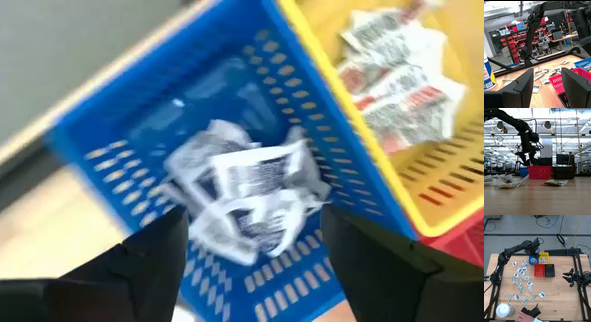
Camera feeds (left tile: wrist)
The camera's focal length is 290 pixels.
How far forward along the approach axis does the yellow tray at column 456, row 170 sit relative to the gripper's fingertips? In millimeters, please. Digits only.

55

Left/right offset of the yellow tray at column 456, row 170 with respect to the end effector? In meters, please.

0.120 to the right

